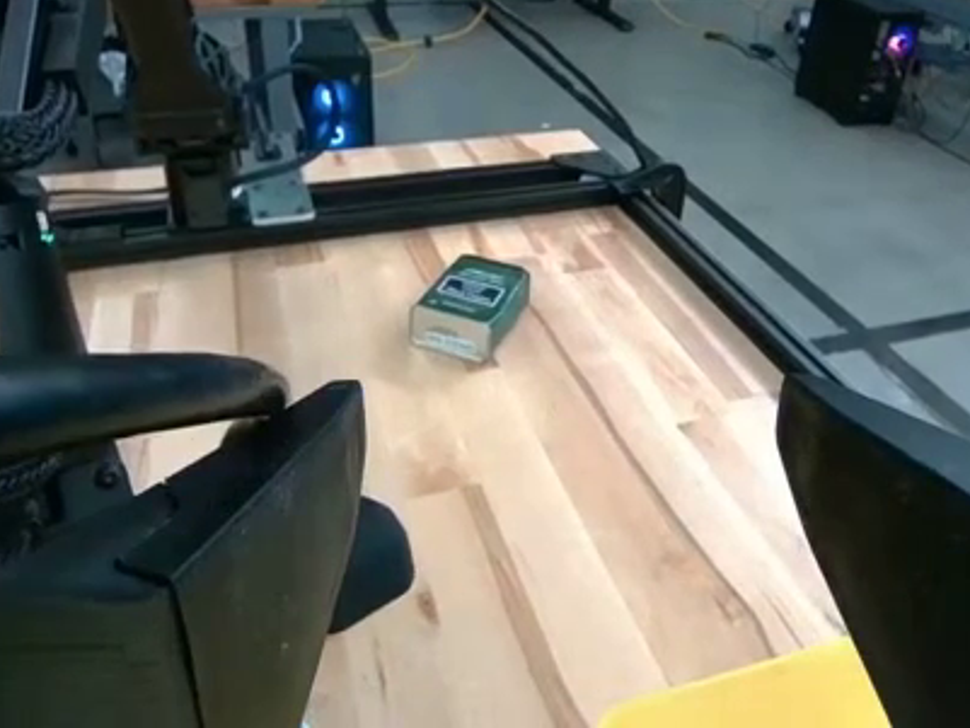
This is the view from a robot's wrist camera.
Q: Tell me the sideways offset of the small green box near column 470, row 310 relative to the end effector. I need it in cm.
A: Left by 4.3 cm
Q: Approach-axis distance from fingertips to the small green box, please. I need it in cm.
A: Roughly 39.8 cm
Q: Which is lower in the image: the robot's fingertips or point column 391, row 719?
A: Point column 391, row 719
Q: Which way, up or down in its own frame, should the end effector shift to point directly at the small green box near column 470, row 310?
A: Down
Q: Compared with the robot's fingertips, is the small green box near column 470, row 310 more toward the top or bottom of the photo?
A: Top
